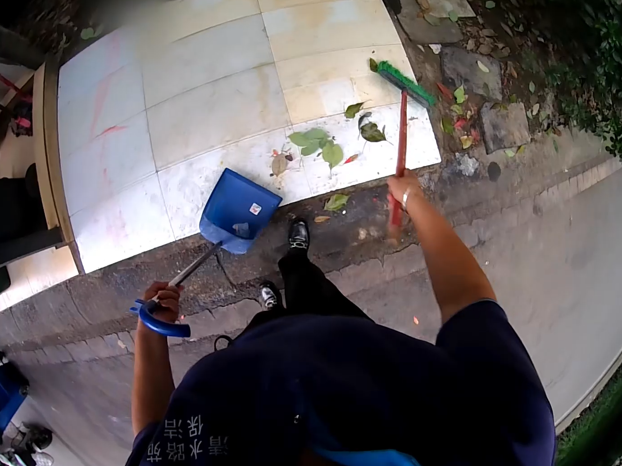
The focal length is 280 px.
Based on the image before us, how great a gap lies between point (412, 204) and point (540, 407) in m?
0.380

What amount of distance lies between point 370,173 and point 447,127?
469 mm

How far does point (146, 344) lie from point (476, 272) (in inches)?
20.16

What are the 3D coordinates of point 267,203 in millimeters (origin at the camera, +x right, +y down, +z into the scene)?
(-164, -110, 1028)

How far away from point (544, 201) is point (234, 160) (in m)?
1.873

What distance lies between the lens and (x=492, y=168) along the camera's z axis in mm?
1166

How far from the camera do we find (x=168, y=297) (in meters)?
0.438

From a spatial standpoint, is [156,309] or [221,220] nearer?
[156,309]

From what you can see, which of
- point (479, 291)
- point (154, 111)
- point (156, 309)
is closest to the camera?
point (479, 291)

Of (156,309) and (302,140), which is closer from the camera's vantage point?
(156,309)

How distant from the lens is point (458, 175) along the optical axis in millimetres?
1150

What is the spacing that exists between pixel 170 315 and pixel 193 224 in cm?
68.7

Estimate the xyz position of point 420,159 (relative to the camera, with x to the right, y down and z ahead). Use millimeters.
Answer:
(464, -313, 1087)

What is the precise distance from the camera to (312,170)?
3.476 ft

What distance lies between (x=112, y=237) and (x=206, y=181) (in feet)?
1.726

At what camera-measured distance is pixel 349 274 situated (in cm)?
126.1

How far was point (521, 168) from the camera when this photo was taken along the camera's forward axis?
1.174 metres

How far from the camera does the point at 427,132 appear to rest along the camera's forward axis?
1.072 metres

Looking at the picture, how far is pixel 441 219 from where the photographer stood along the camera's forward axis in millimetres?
395

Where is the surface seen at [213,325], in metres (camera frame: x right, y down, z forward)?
(-0.473, 0.440, 1.222)

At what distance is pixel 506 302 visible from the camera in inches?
58.92

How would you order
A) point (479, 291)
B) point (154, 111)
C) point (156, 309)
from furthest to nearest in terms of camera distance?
point (154, 111), point (156, 309), point (479, 291)
